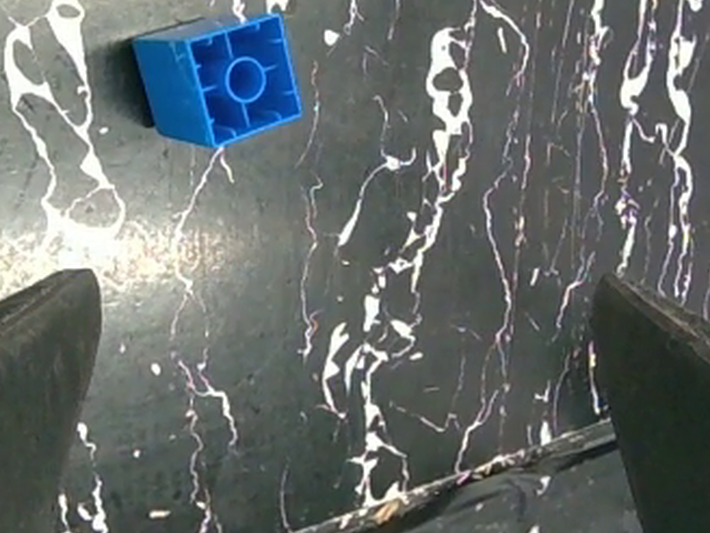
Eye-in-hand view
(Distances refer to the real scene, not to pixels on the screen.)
Question: Tell me the distance between the spot at (423, 263) and the spot at (115, 371). Tell me briefly.
Answer: About 0.136 m apart.

Question: I want to know how far the spot at (485, 345) is from the camera. Tell me briefly.
Answer: Approximately 0.397 m.

Question: Measured from the camera, is the spot at (423, 263) farther than the spot at (1, 63)? Yes or no?
Answer: yes

Question: Please report the distance between the lens and the spot at (37, 224). Answer in a sentence.
Answer: It's about 0.258 m away.

Question: Report the depth value at the spot at (659, 423). Answer in a sentence.
Answer: I'd estimate 0.120 m.

